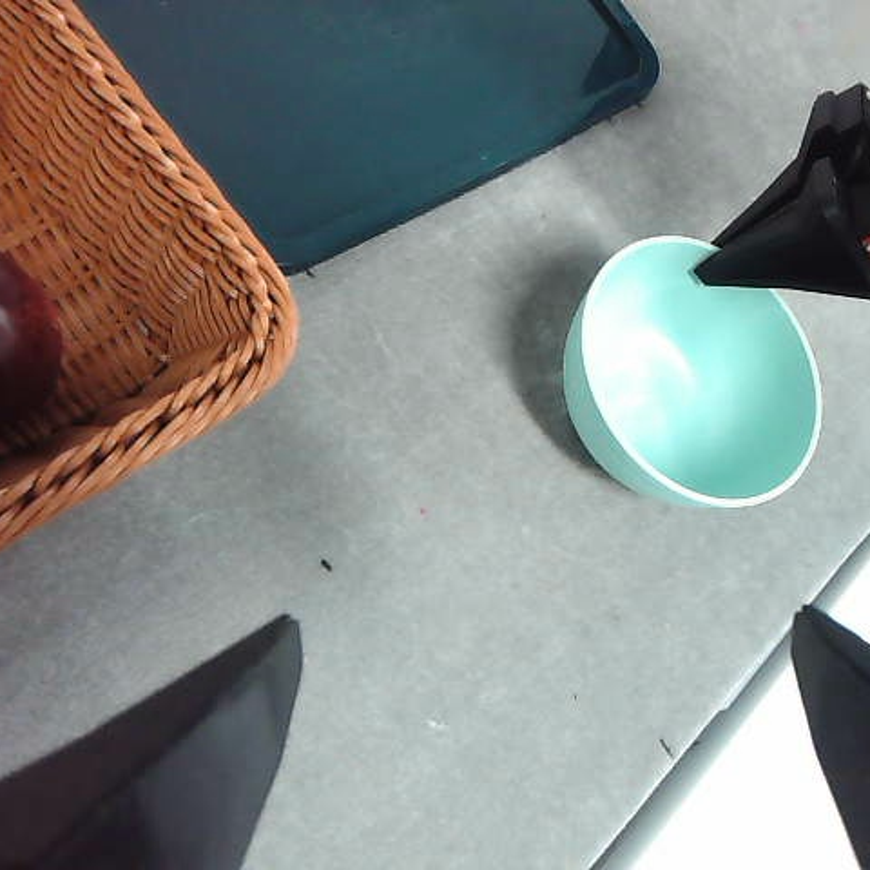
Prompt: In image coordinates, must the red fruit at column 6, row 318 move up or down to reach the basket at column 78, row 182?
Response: up

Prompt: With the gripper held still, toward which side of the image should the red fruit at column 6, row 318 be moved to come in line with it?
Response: right

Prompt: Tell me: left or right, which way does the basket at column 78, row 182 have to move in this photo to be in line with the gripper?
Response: right

